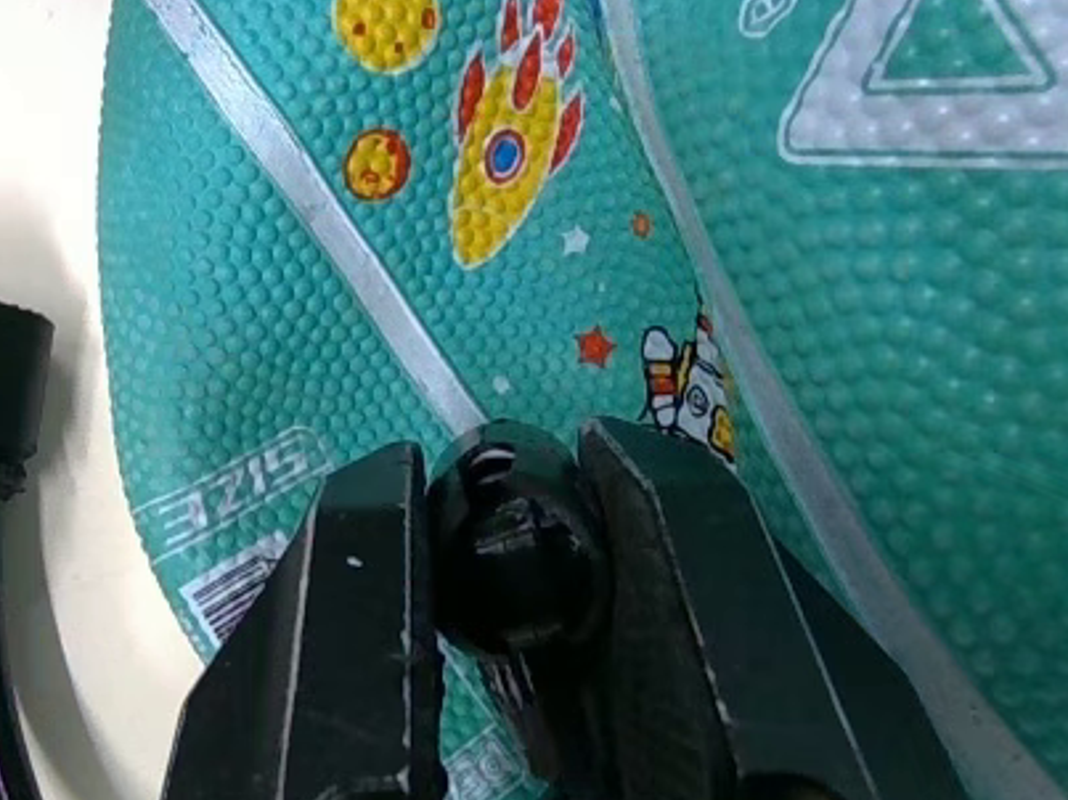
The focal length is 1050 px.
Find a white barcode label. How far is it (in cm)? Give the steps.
Pixel: (208, 602)
Endpoints: (197, 619), (282, 535)
Size in pixels = sqrt((282 - 197)**2 + (619 - 535)**2) = 120 px
Real size ~ 1.4 cm
Depth = focal length * real size / size in pixels = 1050 * 1.4 / 120 = 12.2 cm
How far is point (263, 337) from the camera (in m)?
0.122
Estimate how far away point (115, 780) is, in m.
0.182
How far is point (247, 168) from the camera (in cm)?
12.0
